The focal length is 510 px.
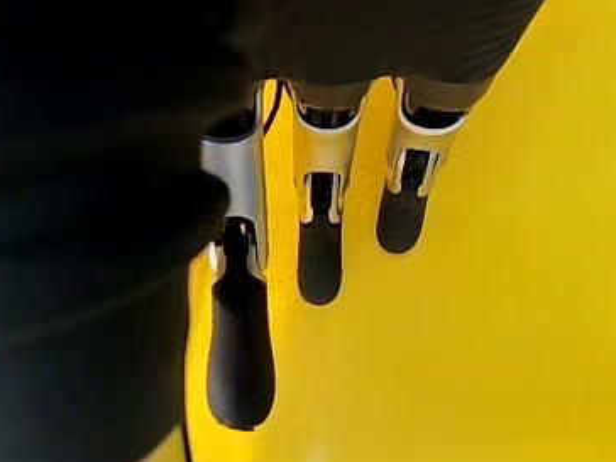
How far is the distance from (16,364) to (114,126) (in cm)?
2.6

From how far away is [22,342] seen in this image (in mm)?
49

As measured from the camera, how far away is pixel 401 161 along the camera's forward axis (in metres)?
0.133

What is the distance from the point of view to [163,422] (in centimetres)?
6.2

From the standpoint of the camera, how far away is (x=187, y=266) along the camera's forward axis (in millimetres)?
60

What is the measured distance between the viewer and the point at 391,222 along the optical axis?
0.477ft

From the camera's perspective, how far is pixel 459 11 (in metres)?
0.074

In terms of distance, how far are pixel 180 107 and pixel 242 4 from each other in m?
0.013

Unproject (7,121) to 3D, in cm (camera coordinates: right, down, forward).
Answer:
(-2.6, -1.0, 4.4)

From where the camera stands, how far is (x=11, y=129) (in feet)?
0.147

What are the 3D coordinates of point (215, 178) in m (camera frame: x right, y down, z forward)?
(-0.012, -0.007, 0.065)

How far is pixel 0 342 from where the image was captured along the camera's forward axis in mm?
49

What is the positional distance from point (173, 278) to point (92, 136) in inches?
0.69

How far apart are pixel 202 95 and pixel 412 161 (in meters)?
0.086

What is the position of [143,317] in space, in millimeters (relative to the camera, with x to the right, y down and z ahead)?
(-18, 9, 55)

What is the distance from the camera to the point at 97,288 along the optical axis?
0.051 m
